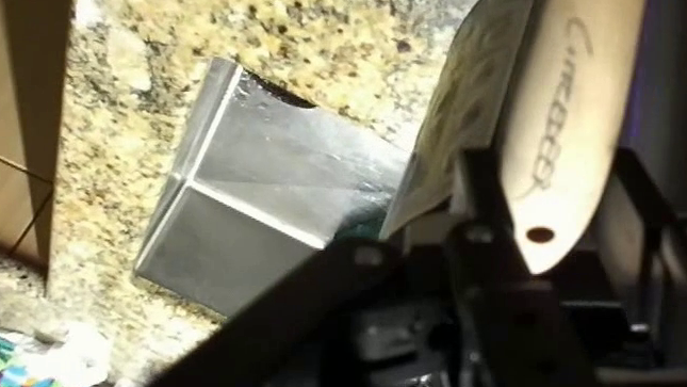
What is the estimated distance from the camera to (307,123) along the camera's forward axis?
81.2cm

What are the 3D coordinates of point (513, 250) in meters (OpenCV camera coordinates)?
(0.027, 0.009, 0.123)

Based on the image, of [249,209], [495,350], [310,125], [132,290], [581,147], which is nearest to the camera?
[495,350]

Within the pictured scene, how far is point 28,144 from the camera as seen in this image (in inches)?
47.16

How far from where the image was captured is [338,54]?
0.449 meters

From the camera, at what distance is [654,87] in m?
0.215

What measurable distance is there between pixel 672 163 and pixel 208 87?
15.97 inches

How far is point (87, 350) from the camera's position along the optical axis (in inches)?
50.00

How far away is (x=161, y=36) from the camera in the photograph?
495 mm

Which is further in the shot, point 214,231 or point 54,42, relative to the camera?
point 54,42

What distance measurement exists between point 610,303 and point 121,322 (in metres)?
0.975

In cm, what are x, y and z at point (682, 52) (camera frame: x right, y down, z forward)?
(9.8, -4.1, 21.7)

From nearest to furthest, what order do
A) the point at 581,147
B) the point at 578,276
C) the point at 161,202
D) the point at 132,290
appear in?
the point at 581,147
the point at 578,276
the point at 161,202
the point at 132,290

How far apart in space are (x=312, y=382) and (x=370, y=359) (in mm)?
20

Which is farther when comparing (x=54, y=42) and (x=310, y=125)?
(x=54, y=42)

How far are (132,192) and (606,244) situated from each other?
605 mm

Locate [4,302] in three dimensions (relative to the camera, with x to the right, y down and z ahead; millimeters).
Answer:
(-489, 155, 1200)

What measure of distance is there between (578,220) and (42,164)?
1150mm

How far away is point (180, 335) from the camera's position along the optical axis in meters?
1.047

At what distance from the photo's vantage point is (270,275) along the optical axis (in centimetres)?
101.6

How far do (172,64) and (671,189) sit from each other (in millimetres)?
388

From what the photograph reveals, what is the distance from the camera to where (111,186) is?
2.358 ft

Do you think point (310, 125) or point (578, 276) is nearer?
point (578, 276)
